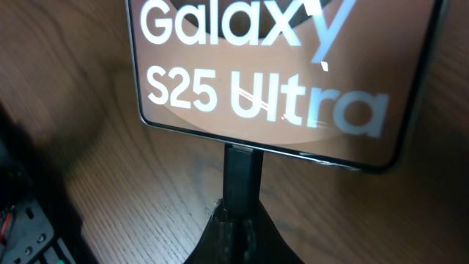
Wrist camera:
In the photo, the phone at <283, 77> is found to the right of the gripper.
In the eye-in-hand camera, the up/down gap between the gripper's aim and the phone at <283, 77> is 59mm up.
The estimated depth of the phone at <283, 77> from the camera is 57mm.
